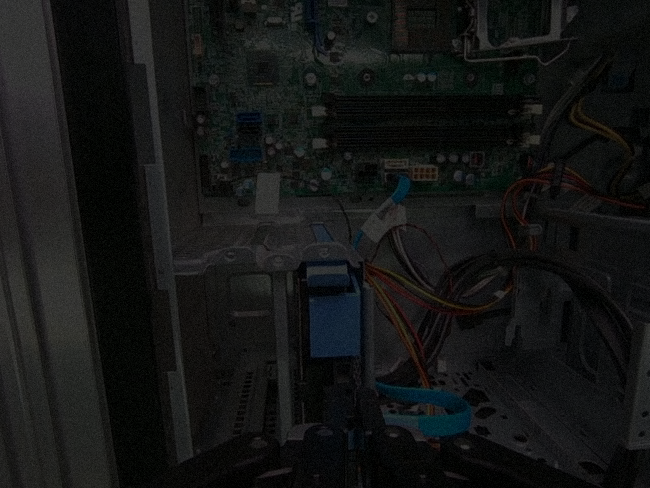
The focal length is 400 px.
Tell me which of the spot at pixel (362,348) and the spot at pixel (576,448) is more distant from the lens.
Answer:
spot at pixel (576,448)
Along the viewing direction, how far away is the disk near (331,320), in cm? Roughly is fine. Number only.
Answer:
16
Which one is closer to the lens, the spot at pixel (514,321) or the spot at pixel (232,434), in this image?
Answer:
spot at pixel (232,434)
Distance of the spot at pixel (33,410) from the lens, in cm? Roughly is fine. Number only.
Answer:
14
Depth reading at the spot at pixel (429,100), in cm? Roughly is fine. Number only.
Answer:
28
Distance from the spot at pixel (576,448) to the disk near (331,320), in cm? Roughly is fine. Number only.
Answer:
19
